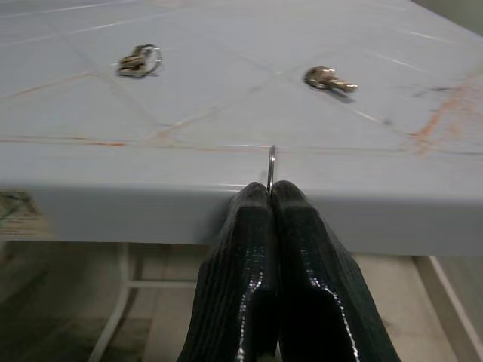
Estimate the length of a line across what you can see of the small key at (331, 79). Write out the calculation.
True size ≈ 3.1 cm
Edge pixels: (305, 75), (349, 83)
Size in the image = √((349 − 305)² + (83 − 75)²) = 45 px
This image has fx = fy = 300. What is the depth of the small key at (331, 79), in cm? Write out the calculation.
Depth = focal length × true size ÷ size in the image = 300 × 3.1 ÷ 45 = 20.7 cm
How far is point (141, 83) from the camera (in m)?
0.196
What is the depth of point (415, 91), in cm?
20.9
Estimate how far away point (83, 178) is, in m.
0.124
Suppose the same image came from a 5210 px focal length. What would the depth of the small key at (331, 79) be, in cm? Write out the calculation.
Depth = focal length × true size ÷ size in the image = 5210 × 3.1 ÷ 45 = 358.9 cm
